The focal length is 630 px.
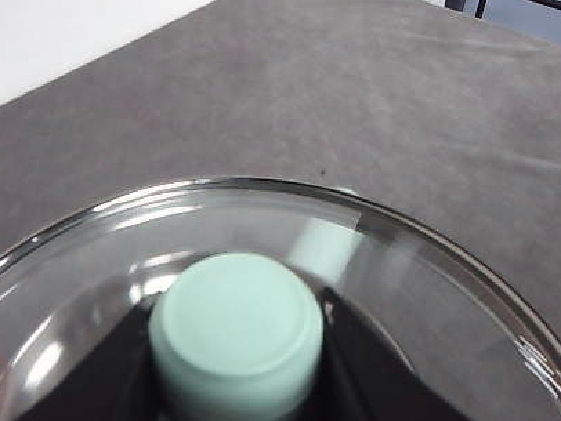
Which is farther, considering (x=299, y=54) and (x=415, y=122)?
(x=299, y=54)

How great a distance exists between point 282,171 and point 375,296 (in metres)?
0.36

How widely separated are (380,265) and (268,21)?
0.60 metres

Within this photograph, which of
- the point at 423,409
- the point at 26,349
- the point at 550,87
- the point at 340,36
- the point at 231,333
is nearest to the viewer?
the point at 423,409

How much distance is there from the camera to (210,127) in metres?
0.57

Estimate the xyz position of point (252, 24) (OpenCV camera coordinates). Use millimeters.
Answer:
(-33, -219, 722)

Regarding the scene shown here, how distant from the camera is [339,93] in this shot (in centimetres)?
63.1

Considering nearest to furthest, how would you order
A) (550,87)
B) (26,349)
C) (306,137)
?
(26,349) < (306,137) < (550,87)

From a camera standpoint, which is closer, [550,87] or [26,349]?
[26,349]

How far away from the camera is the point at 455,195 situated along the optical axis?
53.4cm

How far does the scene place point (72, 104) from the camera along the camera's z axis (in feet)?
1.92

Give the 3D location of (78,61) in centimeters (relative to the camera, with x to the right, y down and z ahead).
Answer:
(-21.0, -15.5, 63.0)

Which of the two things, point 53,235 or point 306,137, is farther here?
point 306,137

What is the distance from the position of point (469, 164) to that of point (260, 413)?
0.50 m

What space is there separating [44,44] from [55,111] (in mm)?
70

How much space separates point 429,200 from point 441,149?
7.3cm

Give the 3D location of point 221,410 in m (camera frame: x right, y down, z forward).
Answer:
(-0.009, 0.032, 0.102)

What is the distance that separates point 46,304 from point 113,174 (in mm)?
361

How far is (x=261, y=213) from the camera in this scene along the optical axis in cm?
19.4

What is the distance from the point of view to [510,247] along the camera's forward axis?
49.5cm

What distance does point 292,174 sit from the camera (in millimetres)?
537

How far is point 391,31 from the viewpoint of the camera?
2.407ft

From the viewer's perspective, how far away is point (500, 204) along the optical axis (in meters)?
0.53
